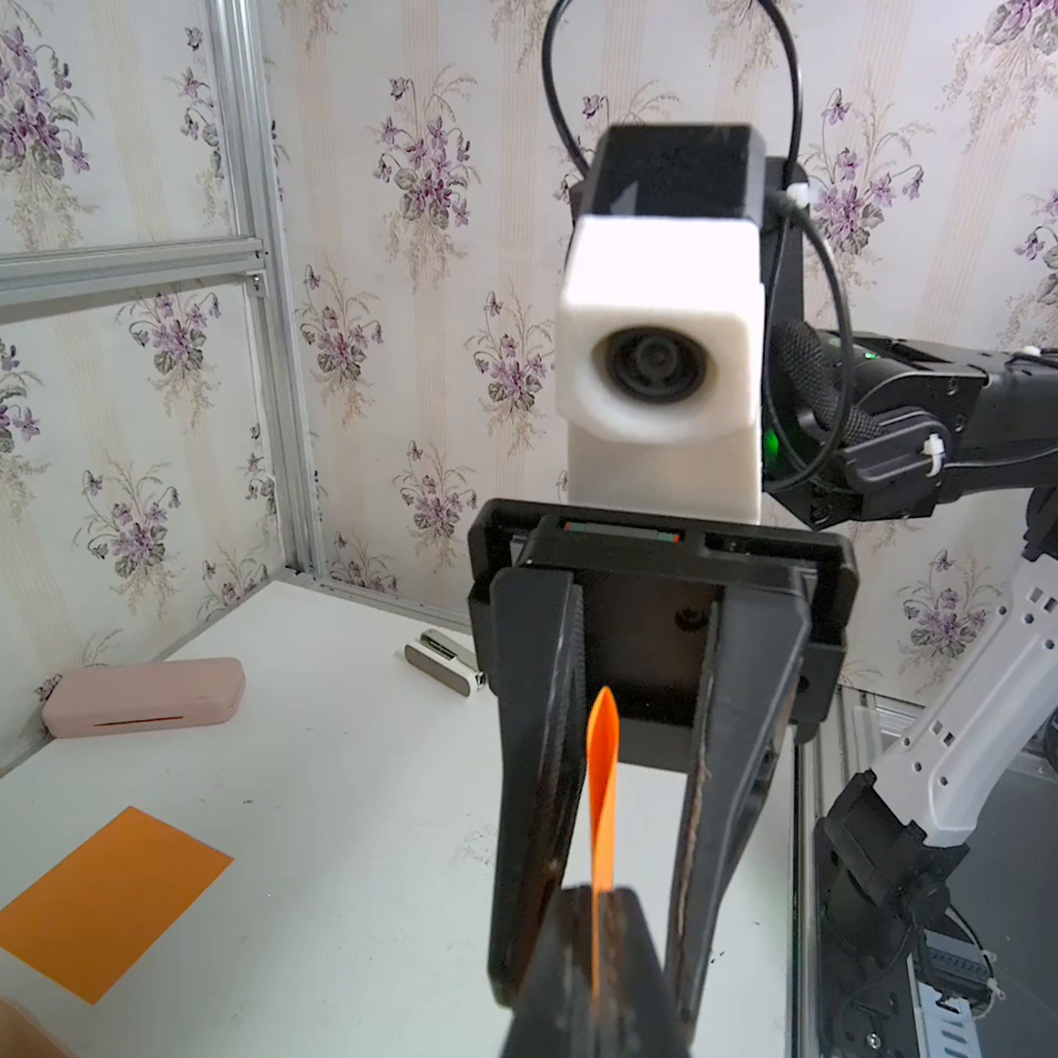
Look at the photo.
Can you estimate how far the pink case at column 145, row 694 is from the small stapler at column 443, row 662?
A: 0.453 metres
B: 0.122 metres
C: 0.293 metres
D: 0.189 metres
C
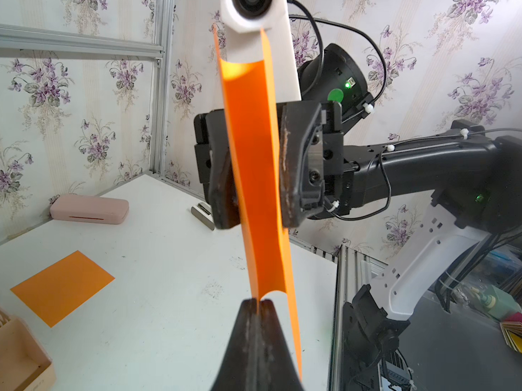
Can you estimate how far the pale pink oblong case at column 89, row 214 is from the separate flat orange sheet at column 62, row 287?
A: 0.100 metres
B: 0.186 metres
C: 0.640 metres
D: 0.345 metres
B
